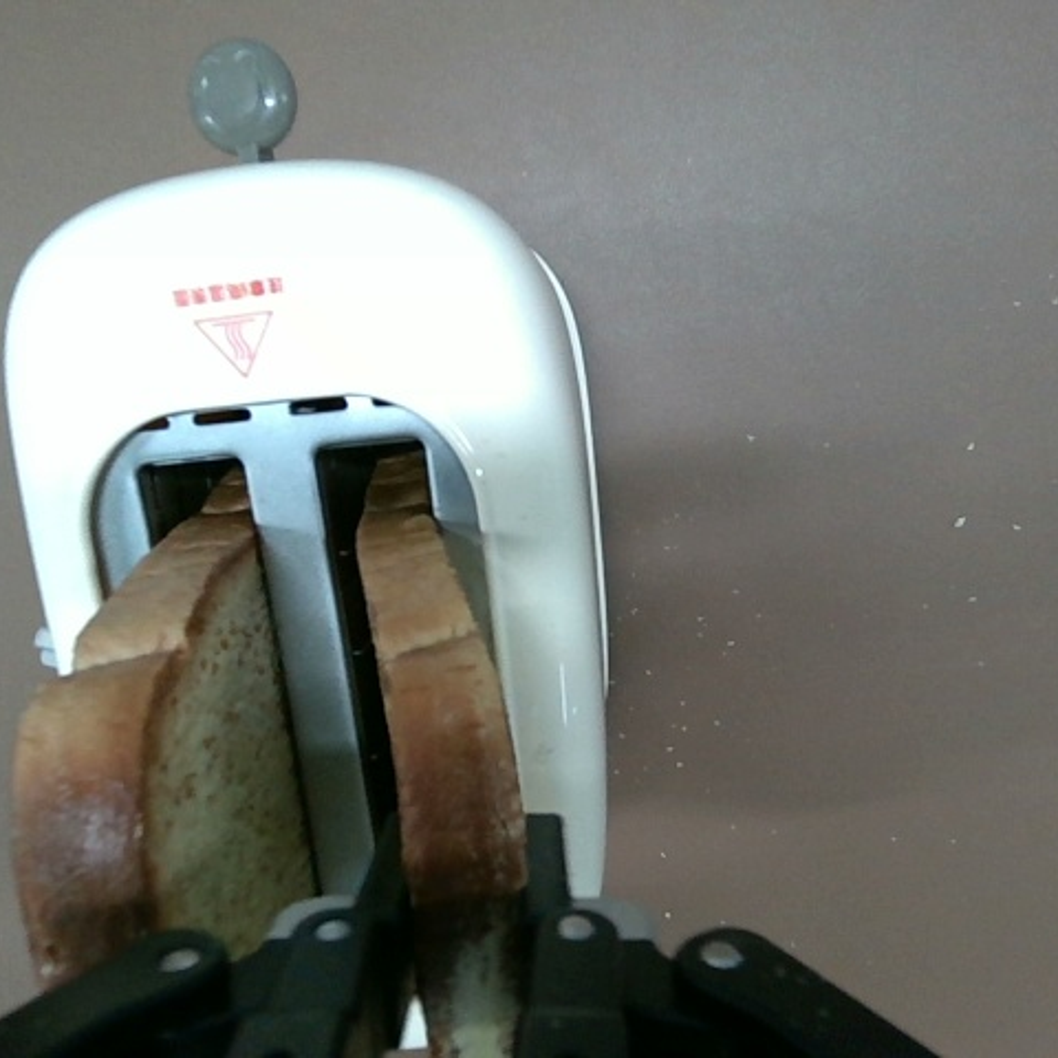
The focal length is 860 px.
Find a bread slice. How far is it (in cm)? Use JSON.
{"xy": [448, 726], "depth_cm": 13.2}
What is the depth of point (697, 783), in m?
0.373
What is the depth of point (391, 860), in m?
0.140
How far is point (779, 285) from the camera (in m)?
0.326
